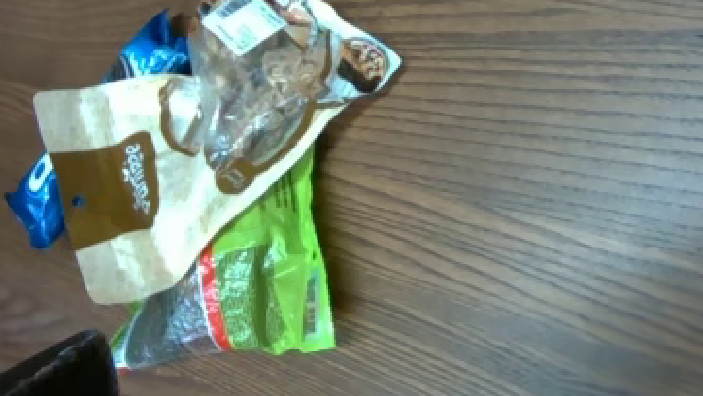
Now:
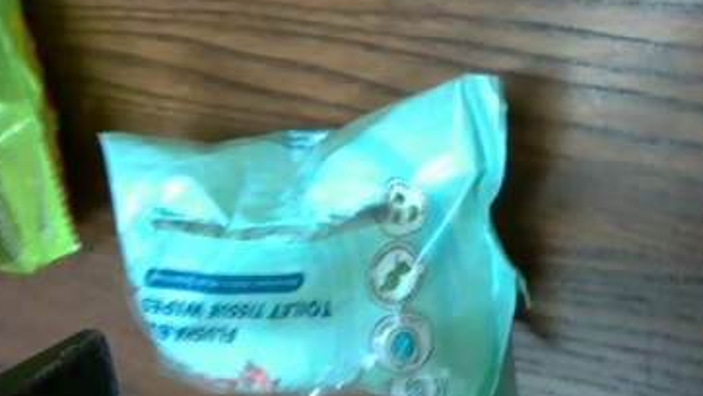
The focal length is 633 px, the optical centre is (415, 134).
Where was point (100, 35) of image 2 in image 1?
[347, 224]
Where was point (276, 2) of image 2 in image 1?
[466, 234]
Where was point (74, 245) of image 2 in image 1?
[330, 346]
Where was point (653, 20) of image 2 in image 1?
[656, 288]
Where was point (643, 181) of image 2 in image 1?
[644, 361]
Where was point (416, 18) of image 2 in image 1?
[543, 261]
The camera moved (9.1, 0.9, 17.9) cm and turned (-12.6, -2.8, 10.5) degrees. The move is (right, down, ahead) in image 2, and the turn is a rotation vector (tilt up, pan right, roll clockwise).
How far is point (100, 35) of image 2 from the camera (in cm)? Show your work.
In image 1: (347, 224)
Lens distortion: small
With the camera's turn undone = (347, 224) rotated by (12.6, 2.8, -10.5) degrees = (383, 93)
Shift in x = 383 − 100 = 283 px
Pixels from centre = 383 − 415 = -32 px
Depth = (focal length × move right − pixels from centre × move ahead) ÷ shift = (633 × 9.1 − (-32) × 17.9) ÷ 283 = (5760.3 − (-572.8)) ÷ 283 = 6333.1 ÷ 283 = 22.4 cm
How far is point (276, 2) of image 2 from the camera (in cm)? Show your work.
In image 1: (466, 234)
Lens distortion: small
With the camera's turn undone = (466, 234) rotated by (12.6, 2.8, -10.5) degrees = (501, 81)
Shift in x = 501 − 276 = 225 px
Pixels from centre = 501 − 415 = 86 px
Depth = (focal length × move right − pixels from centre × move ahead) ÷ shift = (633 × 9.1 − 86 × 17.9) ÷ 225 = (5760.3 − 1539.4) ÷ 225 = 4220.9 ÷ 225 = 18.8 cm
